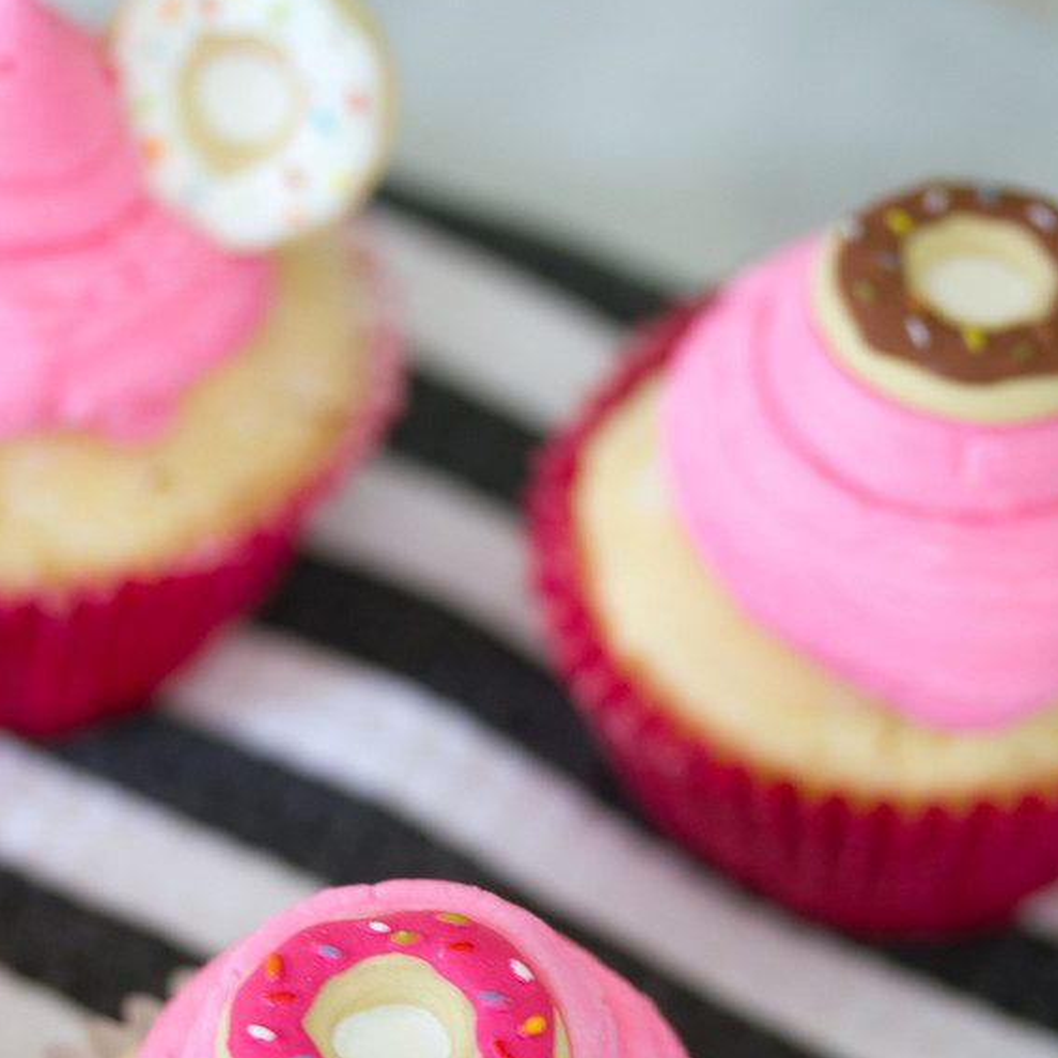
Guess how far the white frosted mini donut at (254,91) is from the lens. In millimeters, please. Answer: Around 392 mm
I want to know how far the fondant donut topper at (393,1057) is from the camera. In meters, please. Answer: Around 0.312 m
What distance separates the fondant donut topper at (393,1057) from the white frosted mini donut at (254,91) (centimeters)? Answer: Around 12.7 cm
